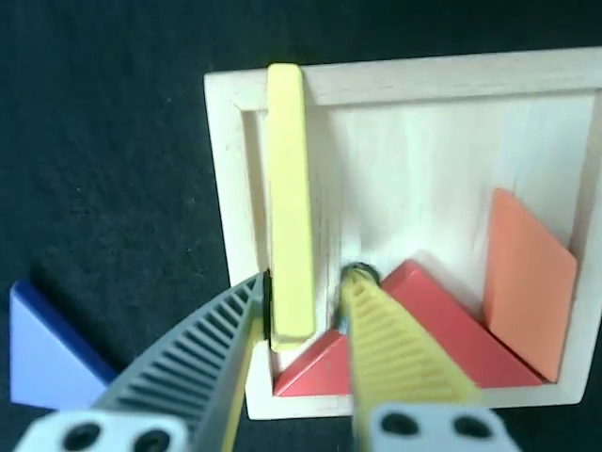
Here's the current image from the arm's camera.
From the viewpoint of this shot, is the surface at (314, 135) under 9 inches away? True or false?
true
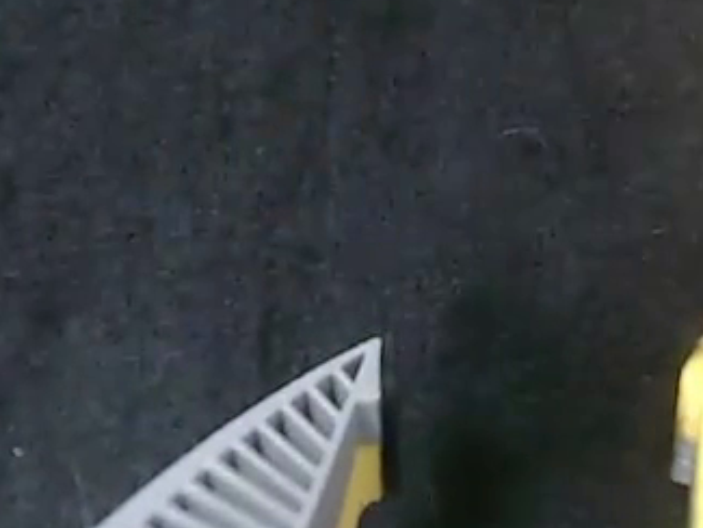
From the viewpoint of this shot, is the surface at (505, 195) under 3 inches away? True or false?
false
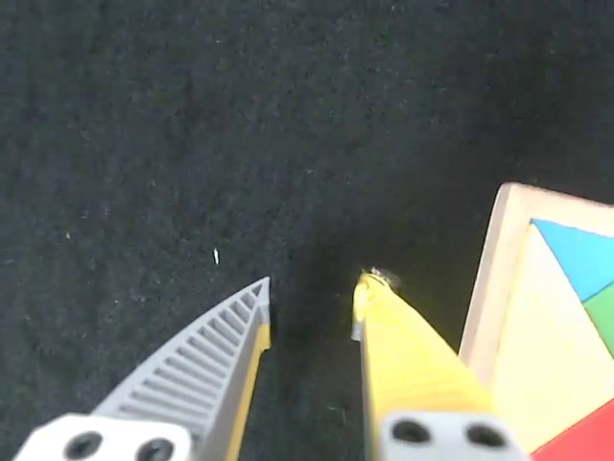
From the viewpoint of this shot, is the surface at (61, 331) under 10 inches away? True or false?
true
